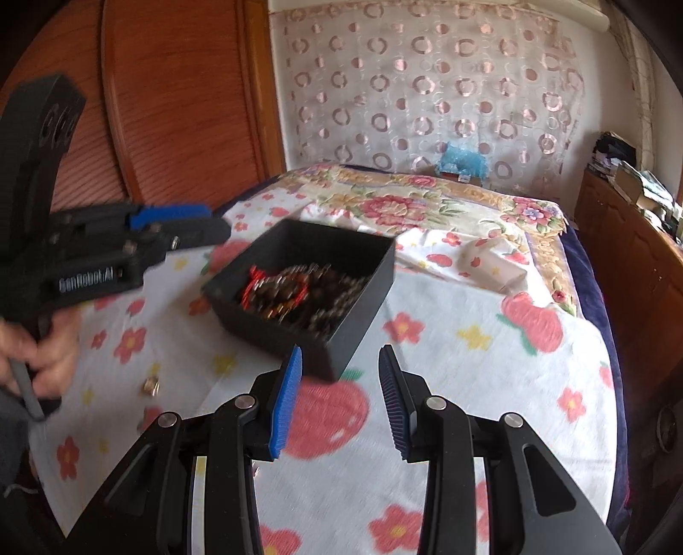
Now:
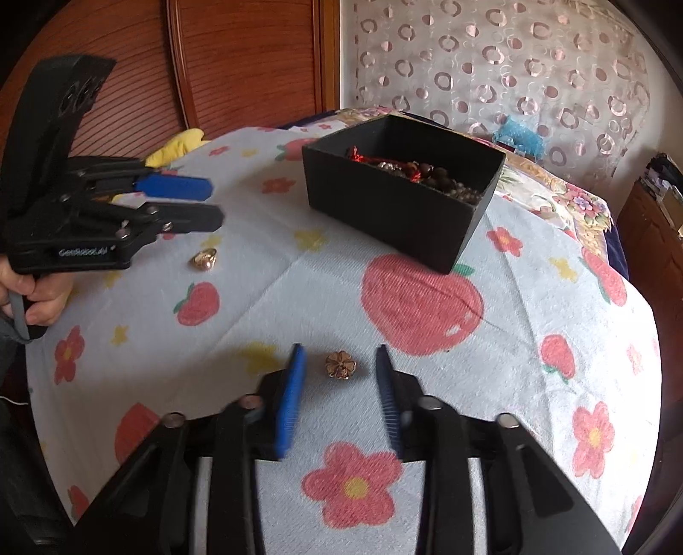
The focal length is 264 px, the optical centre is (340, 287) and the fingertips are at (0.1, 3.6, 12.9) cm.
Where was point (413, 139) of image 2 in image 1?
[311, 241]
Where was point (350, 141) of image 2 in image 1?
[251, 260]
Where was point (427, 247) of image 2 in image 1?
[309, 366]
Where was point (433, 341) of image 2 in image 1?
[319, 447]
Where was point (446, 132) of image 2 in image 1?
[339, 229]
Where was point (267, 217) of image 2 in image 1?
[192, 342]
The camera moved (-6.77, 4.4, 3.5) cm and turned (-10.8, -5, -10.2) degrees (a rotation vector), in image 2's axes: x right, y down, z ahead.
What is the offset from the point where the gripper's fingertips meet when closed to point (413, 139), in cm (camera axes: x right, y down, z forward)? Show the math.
Same point in image 1: (311, 241)
Lens distortion: too large to triangulate
Depth ≈ 22.5 cm
Right of the camera ≈ 7.2 cm
Down from the camera ≈ -14.8 cm
Offset = (right, down, depth) - fingertips = (7.2, -14.8, 22.5) - (0.1, 3.6, 12.9) = (7.1, -18.4, 9.6) cm
Would closing now pinch that exact spot? no
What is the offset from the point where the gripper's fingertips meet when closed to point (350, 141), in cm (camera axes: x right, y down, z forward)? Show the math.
Same point in image 1: (251, 260)
Lens distortion: too large to triangulate
Depth ≈ 20.5 cm
Right of the camera ≈ 0.9 cm
Down from the camera ≈ -12.9 cm
Offset = (right, down, depth) - fingertips = (0.9, -12.9, 20.5) - (0.1, 3.6, 12.9) = (0.8, -16.5, 7.6) cm
Would closing now pinch that exact spot? no
